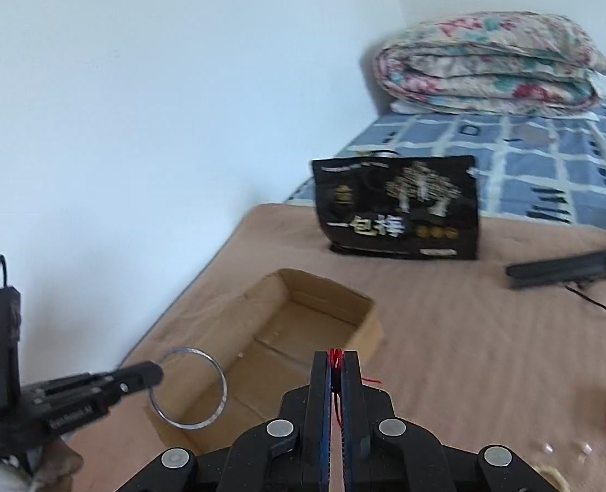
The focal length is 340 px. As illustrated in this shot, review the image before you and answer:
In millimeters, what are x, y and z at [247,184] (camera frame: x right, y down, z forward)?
(-119, -132, 712)

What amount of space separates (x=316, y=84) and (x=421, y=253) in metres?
0.60

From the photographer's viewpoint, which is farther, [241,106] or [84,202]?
[241,106]

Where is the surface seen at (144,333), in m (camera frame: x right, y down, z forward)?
(-0.289, 0.151, 0.550)

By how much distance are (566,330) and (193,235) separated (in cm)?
61.3

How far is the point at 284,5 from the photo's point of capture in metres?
0.70

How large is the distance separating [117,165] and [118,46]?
0.21 m

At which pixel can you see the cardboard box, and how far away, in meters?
(258, 326), 0.450 meters

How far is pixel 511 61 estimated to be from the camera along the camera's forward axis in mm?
734

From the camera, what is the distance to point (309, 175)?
86.7cm

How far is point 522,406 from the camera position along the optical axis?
25.0 cm

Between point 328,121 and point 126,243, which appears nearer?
point 126,243

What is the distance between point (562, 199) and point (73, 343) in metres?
0.87

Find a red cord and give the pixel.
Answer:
(337, 356)

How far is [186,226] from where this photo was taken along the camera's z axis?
1.988 feet

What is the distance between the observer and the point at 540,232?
1.361 ft

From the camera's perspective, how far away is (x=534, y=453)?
0.685 feet

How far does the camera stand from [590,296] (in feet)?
1.00

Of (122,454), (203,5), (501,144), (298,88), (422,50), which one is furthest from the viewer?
(422,50)

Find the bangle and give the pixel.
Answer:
(188, 388)
